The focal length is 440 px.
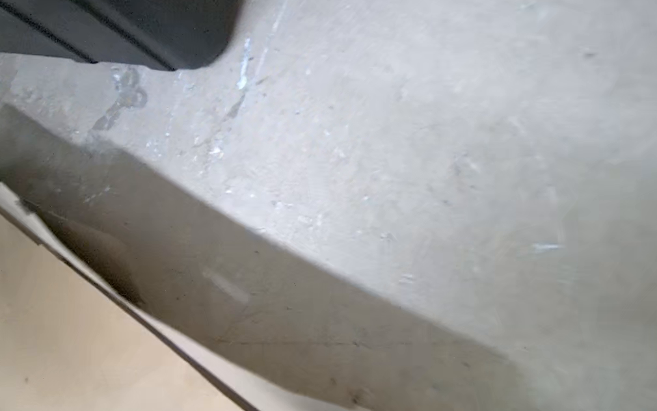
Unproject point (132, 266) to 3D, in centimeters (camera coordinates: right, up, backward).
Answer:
(-10.0, -3.0, -22.2)

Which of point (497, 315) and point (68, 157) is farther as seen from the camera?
point (68, 157)

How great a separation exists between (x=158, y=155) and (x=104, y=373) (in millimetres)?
106

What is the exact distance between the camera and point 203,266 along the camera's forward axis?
0.662 feet

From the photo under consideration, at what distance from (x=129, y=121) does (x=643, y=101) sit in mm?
240

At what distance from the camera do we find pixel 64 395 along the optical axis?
20.9 cm

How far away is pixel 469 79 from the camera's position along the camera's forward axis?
6.83 inches

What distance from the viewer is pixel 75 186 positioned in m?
0.259

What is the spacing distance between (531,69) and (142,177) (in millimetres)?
190

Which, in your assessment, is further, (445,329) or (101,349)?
(101,349)

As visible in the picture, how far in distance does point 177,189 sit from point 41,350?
0.110 metres

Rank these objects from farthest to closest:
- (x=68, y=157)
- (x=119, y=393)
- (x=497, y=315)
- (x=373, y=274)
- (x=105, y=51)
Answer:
(x=68, y=157) > (x=105, y=51) > (x=119, y=393) > (x=373, y=274) > (x=497, y=315)

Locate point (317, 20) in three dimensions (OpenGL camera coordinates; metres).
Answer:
(-0.005, 0.079, -0.214)

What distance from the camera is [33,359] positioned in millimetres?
227

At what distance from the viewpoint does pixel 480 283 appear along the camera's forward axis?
0.150 metres

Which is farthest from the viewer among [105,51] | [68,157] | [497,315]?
[68,157]

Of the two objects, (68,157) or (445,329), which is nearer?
(445,329)

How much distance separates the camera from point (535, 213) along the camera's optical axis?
14.9 centimetres

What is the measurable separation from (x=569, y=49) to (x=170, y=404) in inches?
7.99

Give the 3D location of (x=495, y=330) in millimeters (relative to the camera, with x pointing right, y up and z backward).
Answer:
(56, -39, -143)

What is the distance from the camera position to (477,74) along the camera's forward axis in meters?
0.173

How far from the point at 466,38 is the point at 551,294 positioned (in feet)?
0.320

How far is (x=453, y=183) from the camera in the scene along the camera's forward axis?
0.164 m
